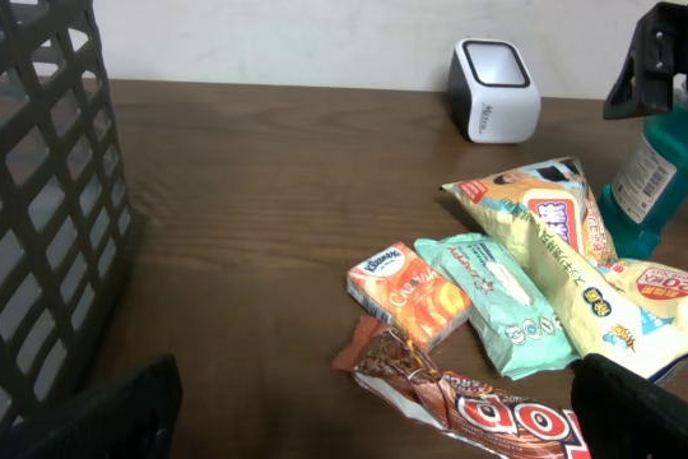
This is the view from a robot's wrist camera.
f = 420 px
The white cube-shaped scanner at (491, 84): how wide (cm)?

10.9 centimetres

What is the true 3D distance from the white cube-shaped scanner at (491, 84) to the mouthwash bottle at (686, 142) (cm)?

23.6 centimetres

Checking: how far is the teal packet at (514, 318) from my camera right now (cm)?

26.8 centimetres

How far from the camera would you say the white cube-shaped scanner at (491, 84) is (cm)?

48.2 centimetres

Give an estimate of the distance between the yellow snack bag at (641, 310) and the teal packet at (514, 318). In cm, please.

7.8 centimetres

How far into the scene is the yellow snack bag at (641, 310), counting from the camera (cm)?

25.8 centimetres

